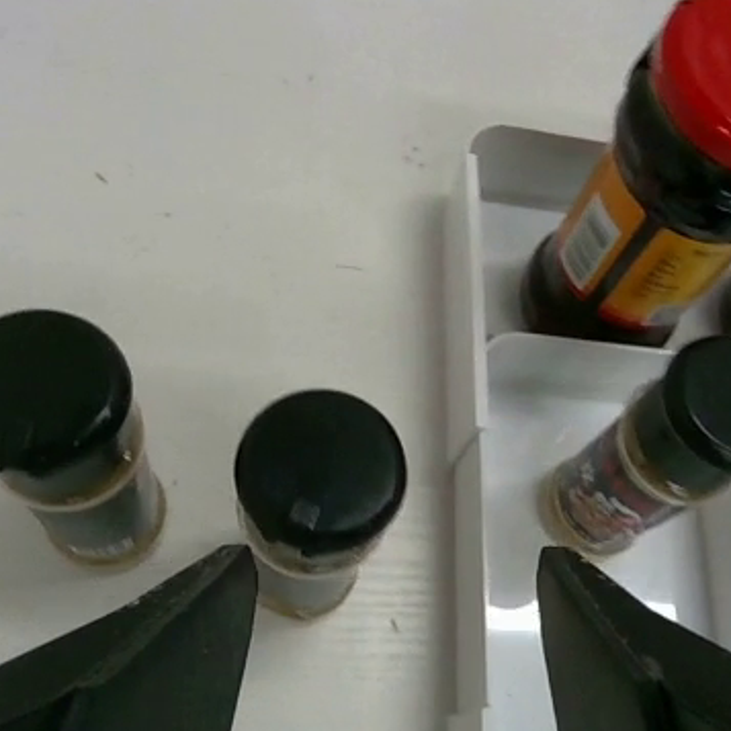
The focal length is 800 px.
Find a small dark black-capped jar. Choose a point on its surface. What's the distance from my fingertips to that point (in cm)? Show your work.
Where the fingertips would meet: pixel (393, 565), depth ~ 14.9 cm
Small dark black-capped jar: pixel (680, 441), depth ~ 21.1 cm
Forward = object depth - fingertip depth = 21.1 - 14.9 = 6.2 cm
Right of the fingertips ~ 7.4 cm
Down from the fingertips ~ -2.6 cm
Distance = sqrt(forward**2 + right**2 + down**2) = sqrt(6.2**2 + 7.4**2 + (-2.6)**2) = 10.0 cm
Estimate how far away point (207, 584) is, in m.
0.12
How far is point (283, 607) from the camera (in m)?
0.27
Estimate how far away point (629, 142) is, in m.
0.23
